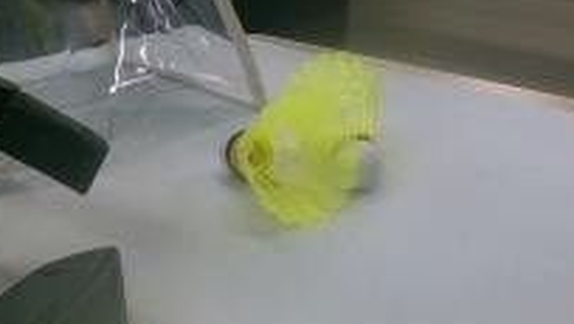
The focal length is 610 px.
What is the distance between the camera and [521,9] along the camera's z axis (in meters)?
1.543

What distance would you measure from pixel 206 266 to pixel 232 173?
92mm

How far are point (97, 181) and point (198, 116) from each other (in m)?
0.111

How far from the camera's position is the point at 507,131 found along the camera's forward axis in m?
0.415

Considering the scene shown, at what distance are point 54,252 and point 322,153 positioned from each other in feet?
0.464

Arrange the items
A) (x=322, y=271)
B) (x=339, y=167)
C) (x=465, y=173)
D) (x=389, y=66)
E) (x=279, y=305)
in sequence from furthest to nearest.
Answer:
(x=389, y=66)
(x=465, y=173)
(x=339, y=167)
(x=322, y=271)
(x=279, y=305)

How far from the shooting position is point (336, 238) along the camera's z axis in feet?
0.953

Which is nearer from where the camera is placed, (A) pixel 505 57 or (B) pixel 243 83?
(B) pixel 243 83

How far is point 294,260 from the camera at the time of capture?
273 mm

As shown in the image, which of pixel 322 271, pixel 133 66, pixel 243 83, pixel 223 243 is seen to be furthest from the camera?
pixel 243 83

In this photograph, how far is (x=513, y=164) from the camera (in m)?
0.362

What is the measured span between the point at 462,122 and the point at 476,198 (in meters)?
0.123

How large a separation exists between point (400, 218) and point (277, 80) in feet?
0.853

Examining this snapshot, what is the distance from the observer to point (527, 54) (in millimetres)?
1564

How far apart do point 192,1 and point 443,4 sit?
1413mm

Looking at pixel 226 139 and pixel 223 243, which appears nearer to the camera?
pixel 223 243

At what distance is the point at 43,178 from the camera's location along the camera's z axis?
0.364 metres

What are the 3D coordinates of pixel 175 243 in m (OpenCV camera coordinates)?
(-0.051, 0.039, 0.291)

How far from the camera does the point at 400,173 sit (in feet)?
1.167

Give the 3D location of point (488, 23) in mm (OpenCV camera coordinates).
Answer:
(534, -364, 1617)

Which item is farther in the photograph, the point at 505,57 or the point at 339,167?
the point at 505,57

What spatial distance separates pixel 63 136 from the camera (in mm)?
245

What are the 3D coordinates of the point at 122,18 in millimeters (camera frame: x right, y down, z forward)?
(-97, -84, 388)
